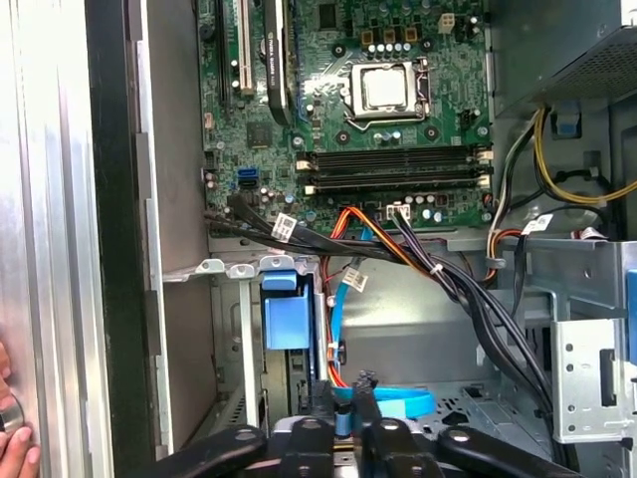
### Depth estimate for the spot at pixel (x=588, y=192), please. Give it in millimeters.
339mm

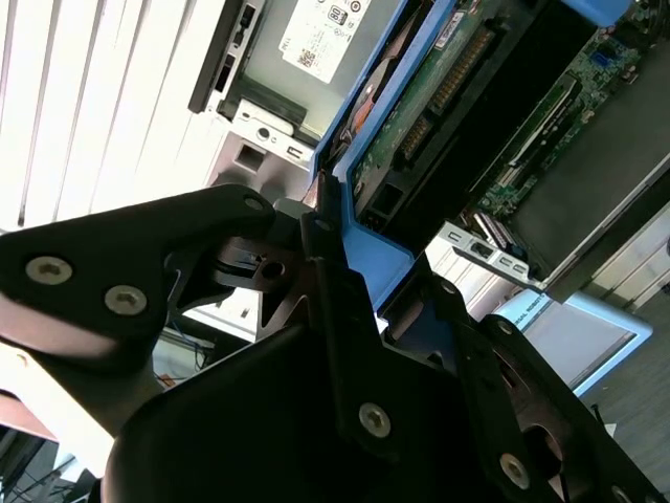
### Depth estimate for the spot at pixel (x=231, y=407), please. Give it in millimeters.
64mm

